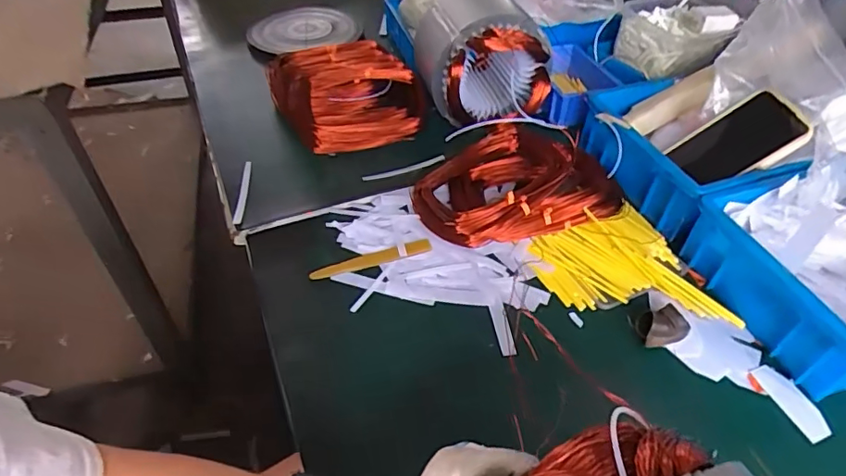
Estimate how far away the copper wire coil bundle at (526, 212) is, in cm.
60.8
